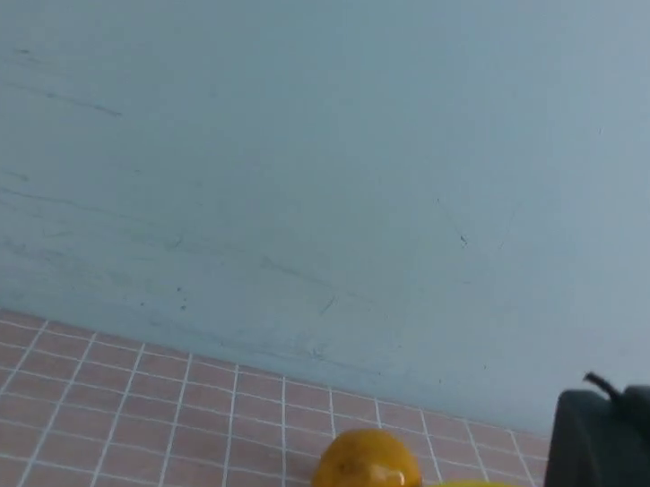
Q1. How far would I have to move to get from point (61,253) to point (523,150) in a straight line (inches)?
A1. 15.5 inches

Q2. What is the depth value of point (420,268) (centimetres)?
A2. 70.3 centimetres

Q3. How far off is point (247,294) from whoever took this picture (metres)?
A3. 0.704 metres

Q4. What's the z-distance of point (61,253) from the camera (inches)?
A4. 26.8 inches

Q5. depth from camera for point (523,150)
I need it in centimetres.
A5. 66.6 centimetres

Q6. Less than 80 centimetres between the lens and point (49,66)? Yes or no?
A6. yes

